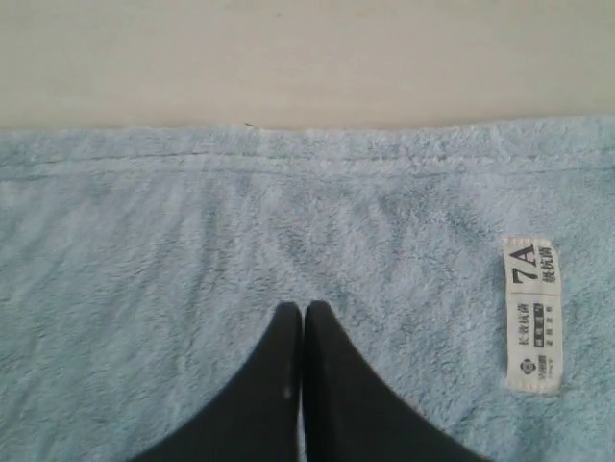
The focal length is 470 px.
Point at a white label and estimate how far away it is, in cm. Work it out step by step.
Position in the image: (530, 314)
Opposite edges: (531, 238), (535, 392)
Size in the image = √((535 - 531)² + (392 - 238)²) = 154 px
True size ≈ 5.9 cm
Distance from the camera = focal length · true size / size in the image = 470 · 5.9 / 154 = 18.0 cm
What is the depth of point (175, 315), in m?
0.210
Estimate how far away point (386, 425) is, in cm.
6.8
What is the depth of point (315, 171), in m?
0.216
